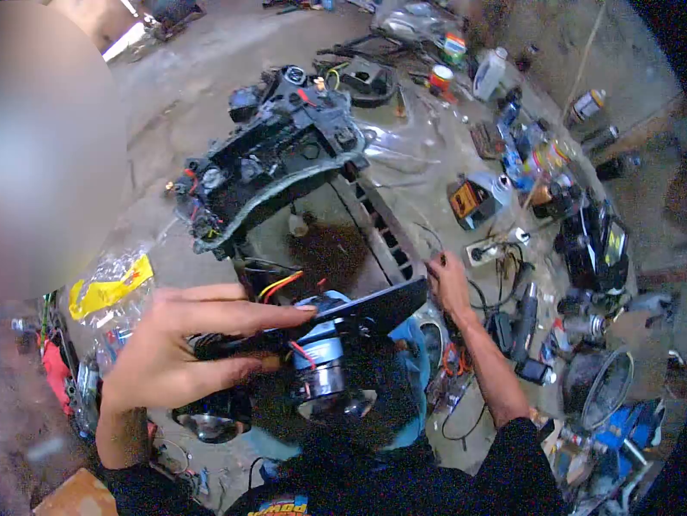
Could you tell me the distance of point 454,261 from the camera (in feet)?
1.919

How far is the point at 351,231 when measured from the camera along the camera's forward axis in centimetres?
38.6

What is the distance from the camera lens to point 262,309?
156 millimetres

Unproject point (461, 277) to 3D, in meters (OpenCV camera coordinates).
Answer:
(0.278, 0.044, 0.571)

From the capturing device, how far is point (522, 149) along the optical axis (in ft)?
2.153

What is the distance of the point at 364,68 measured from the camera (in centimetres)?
65.3

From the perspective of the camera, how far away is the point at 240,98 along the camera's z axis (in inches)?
28.03

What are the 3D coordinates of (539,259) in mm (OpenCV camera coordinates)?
(637, 5, 679)

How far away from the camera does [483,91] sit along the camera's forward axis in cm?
73.2

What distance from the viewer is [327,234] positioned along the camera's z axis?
1.257 feet

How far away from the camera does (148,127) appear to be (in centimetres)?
74.7

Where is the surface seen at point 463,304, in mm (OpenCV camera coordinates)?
(267, 101, 533)
